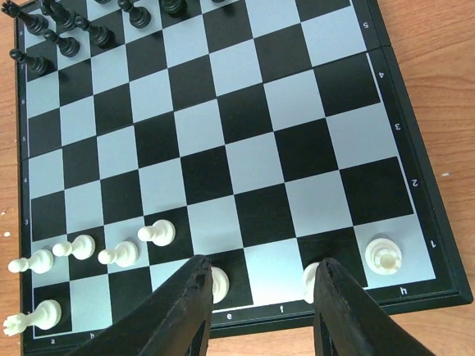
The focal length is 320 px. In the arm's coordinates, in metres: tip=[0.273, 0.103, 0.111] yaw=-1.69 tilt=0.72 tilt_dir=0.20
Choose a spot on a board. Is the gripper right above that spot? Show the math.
Board: at (246, 130)
Going straight down, the gripper lands at: (309, 248)
Offset right in the image: about -0.037 m
Offset up in the image: about 0.070 m
Image right, in the arm's axes = (cos(yaw), sin(yaw)) = (cos(-1.69), sin(-1.69)) = (-0.119, -0.993)
Image up, in the arm's axes = (-sin(yaw), cos(yaw)) = (0.993, -0.119)
Move = offset right * image right + offset up * image up = -0.037 * (-0.119, -0.993) + 0.070 * (0.993, -0.119) = (0.074, 0.028) m
New position = tip + move = (0.273, 0.103) + (0.074, 0.028) = (0.347, 0.131) m
Distance to move = sqrt(0.074^2 + 0.028^2) = 0.079 m
Lined up (within 0.02 m)? 0.079 >= 0.02, so no
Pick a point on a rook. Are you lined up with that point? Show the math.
Rook: at (382, 257)
Going straight down, the gripper lands at: (309, 248)
Offset right in the image: about 0.036 m
Offset up in the image: about -0.001 m
Image right, in the arm's axes = (cos(yaw), sin(yaw)) = (cos(-1.69), sin(-1.69)) = (-0.119, -0.993)
Image up, in the arm's axes = (-sin(yaw), cos(yaw)) = (0.993, -0.119)
Move = offset right * image right + offset up * image up = 0.036 * (-0.119, -0.993) + (-0.001) * (0.993, -0.119) = (-0.005, -0.036) m
New position = tip + move = (0.273, 0.103) + (-0.005, -0.036) = (0.268, 0.067) m
Distance to move = sqrt((-0.005)^2 + (-0.036)^2) = 0.036 m
Lined up (within 0.02 m)? 0.036 >= 0.02, so no
